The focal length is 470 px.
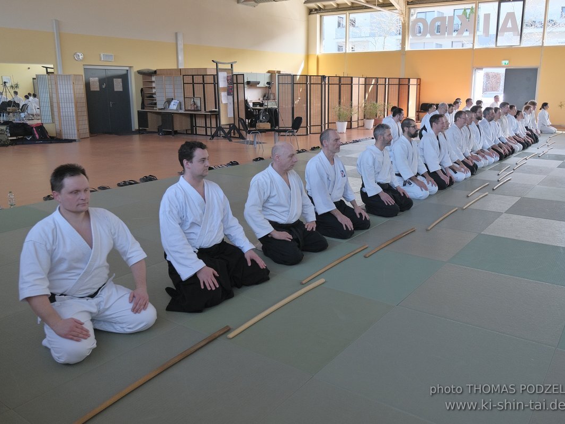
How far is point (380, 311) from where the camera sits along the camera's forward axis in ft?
11.7

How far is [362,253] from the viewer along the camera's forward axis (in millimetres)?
4841

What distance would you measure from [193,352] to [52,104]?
14.2 m

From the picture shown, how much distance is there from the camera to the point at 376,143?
6148 mm

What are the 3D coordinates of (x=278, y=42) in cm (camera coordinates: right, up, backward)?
(-18, 838, -2319)

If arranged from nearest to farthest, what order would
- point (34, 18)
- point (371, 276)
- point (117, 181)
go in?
point (371, 276)
point (117, 181)
point (34, 18)

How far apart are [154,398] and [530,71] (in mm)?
21517

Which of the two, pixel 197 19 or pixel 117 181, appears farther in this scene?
pixel 197 19

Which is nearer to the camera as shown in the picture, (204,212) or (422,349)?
(422,349)

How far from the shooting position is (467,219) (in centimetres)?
607

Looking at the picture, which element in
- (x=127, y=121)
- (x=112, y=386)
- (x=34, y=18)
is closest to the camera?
(x=112, y=386)

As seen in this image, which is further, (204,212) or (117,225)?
(204,212)

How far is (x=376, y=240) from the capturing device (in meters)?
5.28

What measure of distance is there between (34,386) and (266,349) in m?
1.37

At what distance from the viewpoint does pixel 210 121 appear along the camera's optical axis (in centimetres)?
1625

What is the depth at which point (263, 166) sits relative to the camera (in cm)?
1007

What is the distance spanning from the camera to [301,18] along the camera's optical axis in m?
24.6

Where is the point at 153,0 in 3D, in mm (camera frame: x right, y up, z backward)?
(-4723, 7737, -17236)

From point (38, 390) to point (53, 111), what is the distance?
14270 mm

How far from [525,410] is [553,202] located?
5309mm

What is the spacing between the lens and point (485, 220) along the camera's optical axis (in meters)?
6.03

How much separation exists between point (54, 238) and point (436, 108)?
1361cm

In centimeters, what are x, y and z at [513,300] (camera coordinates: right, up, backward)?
(183, -70, -370)
